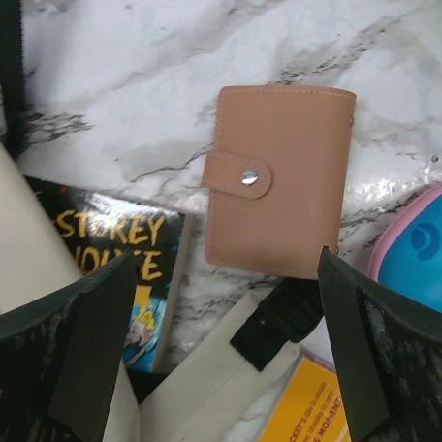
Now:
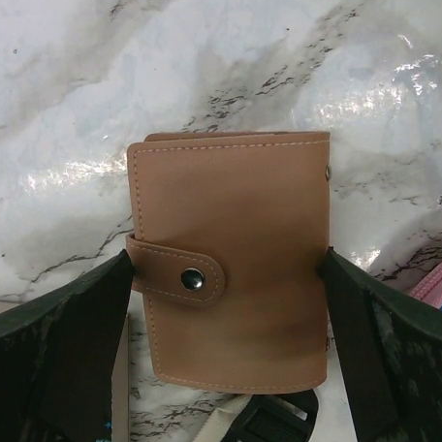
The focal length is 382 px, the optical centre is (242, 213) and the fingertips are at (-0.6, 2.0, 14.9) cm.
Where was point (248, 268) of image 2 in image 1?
[292, 174]
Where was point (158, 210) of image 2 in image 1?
[233, 130]
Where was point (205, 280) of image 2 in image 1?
[257, 178]
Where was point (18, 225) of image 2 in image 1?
[133, 140]
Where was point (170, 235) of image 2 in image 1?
[238, 146]
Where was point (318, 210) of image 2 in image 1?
[342, 142]
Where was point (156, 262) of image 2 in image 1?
[224, 164]
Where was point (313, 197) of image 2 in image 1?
[339, 132]
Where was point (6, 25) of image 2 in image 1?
[161, 13]
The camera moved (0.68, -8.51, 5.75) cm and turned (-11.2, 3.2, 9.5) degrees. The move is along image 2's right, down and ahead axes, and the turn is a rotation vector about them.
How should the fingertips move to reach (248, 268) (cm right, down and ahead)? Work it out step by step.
Same point in image 1: (292, 174)
Lens distortion: small
Without the rotation = (292, 174) rotated by (11.2, -3.2, -9.5) degrees = (258, 90)
Parallax in y = 90 − 268 = -178 px
Pixels from centre = 90 − 213 = -123 px
Depth = (focal length × move down − pixels from centre × move ahead) / parallax = (382 × (-8.51) − (-123) × 5.75) / (-178) = (-3250.82 − (-707.25)) / (-178) = -2543.57 / (-178) = 14.3 cm
Right of the camera = (x − centre x) × depth / focal length = (248 − 242) × 14.3 / 382 = 0.2 cm
Down from the camera = (y − centre y) × depth / focal length = (268 − 213) × 14.3 / 382 = 2.1 cm
From the fingertips = (right, down, depth) − fingertips = (0.2, 2.1, 14.3) − (-0.6, 2.0, 14.9) = (0.8, 0.1, -0.6) cm
If I closed now, would that point be between the fingertips? yes
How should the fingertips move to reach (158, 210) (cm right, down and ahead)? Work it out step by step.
Same point in image 1: (233, 130)
Lens distortion: small
Without the rotation = (233, 130) rotated by (11.2, -3.2, -9.5) degrees = (189, 52)
Parallax in y = 52 − 210 = -158 px
Pixels from centre = 52 − 213 = -161 px
Depth = (focal length × move down − pixels from centre × move ahead) / parallax = (382 × (-8.51) − (-161) × 5.75) / (-158) = (-3250.82 − (-925.75)) / (-158) = -2325.07 / (-158) = 14.7 cm
Right of the camera = (x − centre x) × depth / focal length = (158 − 242) × 14.7 / 382 = -3.2 cm
Down from the camera = (y − centre y) × depth / focal length = (210 − 213) × 14.7 / 382 = -0.1 cm
From the fingertips = (right, down, depth) − fingertips = (-3.2, -0.1, 14.7) − (-0.6, 2.0, 14.9) = (-2.6, -2.1, -0.2) cm
If I closed now, would that point be between the fingertips? maybe
